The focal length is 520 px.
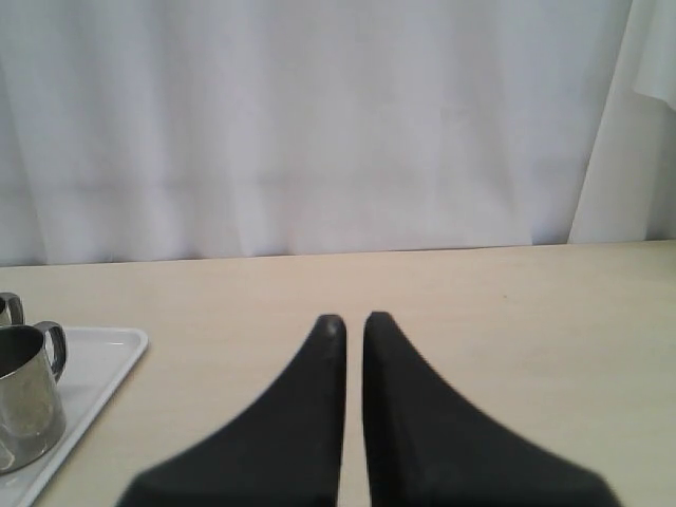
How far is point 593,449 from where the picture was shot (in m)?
0.39

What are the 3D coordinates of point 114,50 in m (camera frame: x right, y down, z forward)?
(-0.258, -0.211, 0.609)

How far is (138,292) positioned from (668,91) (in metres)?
0.69

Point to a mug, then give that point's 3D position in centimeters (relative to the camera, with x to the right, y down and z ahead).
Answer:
(22, 407), at (-22.6, 12.6, 37.7)

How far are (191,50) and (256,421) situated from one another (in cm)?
60.9

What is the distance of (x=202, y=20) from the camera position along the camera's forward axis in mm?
597

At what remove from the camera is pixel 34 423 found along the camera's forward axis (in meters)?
0.39

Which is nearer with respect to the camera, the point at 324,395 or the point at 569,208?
the point at 324,395

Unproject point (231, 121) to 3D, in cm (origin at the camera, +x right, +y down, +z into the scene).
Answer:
(-13.1, -13.7, 64.7)

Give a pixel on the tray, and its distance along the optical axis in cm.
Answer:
(99,359), 51.4 cm

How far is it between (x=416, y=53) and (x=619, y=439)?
448 millimetres

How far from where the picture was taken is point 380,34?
0.61 meters

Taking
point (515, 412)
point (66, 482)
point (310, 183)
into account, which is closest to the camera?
point (66, 482)

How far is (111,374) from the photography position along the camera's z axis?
49.2cm

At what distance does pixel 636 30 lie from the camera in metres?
0.62

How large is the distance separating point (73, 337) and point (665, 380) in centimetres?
57.3

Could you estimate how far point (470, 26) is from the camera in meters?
0.61

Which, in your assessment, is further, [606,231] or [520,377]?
[606,231]

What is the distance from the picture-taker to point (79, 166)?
2.186 feet
